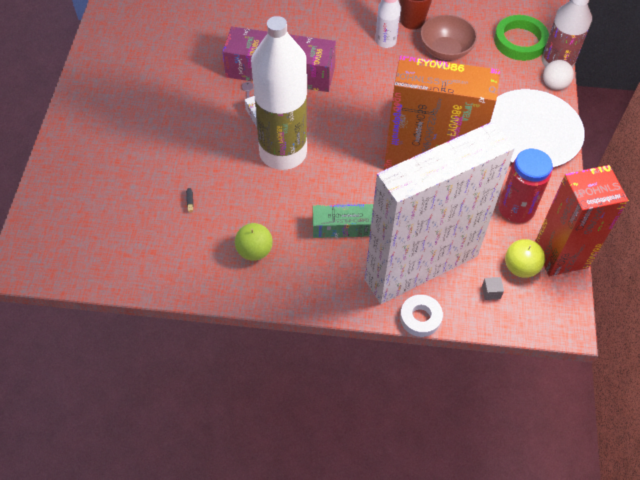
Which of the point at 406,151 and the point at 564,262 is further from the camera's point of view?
the point at 406,151

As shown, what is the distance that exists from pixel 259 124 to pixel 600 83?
5.908 feet

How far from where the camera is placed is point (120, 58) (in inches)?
63.05

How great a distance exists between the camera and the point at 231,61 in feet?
5.03

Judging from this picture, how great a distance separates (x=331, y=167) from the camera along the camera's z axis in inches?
57.58

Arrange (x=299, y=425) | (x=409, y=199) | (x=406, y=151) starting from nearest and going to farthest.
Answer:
1. (x=409, y=199)
2. (x=406, y=151)
3. (x=299, y=425)

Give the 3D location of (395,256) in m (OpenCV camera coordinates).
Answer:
(0.113, 0.025, 1.196)

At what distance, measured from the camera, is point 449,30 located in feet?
5.36

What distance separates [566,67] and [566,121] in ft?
0.35

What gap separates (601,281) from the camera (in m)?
2.24

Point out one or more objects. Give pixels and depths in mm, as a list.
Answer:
- box [580,219]: 1199 mm

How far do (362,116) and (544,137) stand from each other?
1.124 feet

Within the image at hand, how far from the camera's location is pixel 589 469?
2099mm

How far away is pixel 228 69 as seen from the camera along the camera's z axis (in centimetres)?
155.5

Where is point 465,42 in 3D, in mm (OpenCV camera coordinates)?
(293, -398, 1618)

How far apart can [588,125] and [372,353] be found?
113.2 cm

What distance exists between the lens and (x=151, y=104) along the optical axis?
153.8cm

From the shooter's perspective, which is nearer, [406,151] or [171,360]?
[406,151]
